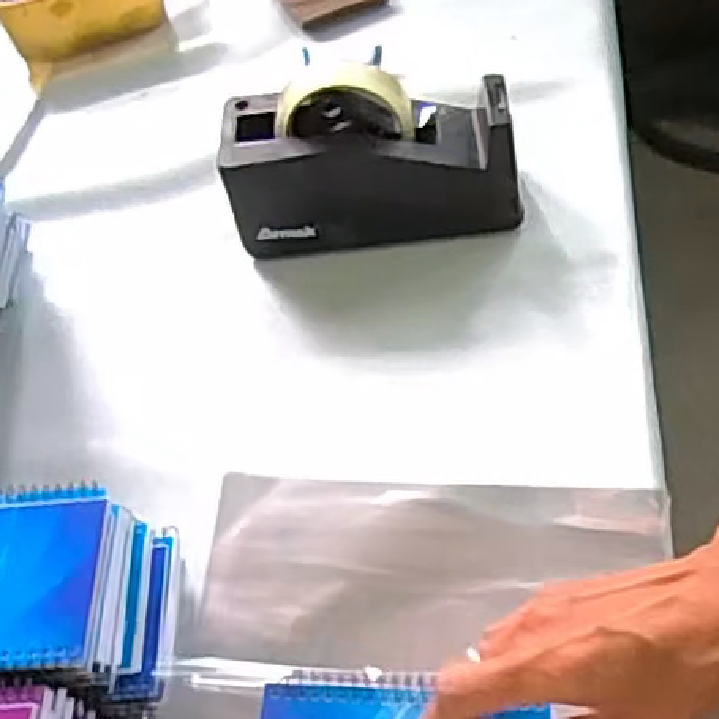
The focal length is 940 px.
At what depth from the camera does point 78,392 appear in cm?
65.8

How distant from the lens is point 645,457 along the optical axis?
61.4 cm

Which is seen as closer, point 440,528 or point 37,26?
point 440,528

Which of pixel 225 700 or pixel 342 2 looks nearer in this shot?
pixel 225 700

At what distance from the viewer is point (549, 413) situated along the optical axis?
624 millimetres

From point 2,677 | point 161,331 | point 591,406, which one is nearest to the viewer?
point 2,677

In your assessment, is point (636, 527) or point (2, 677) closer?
point (2, 677)

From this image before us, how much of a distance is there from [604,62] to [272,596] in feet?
1.771

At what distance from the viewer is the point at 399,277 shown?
67.6 centimetres

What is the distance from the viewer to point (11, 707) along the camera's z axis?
16.25 inches

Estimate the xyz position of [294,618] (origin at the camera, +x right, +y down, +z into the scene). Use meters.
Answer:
(-0.035, 0.142, 0.521)

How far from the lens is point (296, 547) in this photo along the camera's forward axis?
0.544 metres

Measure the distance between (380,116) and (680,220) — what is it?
135.9 centimetres

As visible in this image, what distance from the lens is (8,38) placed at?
2.964 feet

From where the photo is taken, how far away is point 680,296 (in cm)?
169.7

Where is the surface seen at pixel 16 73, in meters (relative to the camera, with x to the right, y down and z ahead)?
(-0.327, -0.273, 0.897)

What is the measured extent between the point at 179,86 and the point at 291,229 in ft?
0.781

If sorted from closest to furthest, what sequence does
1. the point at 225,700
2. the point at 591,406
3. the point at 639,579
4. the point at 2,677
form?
the point at 639,579
the point at 2,677
the point at 225,700
the point at 591,406

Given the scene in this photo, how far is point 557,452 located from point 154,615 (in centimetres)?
27.4

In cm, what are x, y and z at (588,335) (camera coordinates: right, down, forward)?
(15.3, -1.6, 62.6)

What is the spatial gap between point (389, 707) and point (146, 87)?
0.607 metres

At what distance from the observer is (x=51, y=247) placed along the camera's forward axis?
73.9 centimetres

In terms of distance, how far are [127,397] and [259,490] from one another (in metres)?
0.144
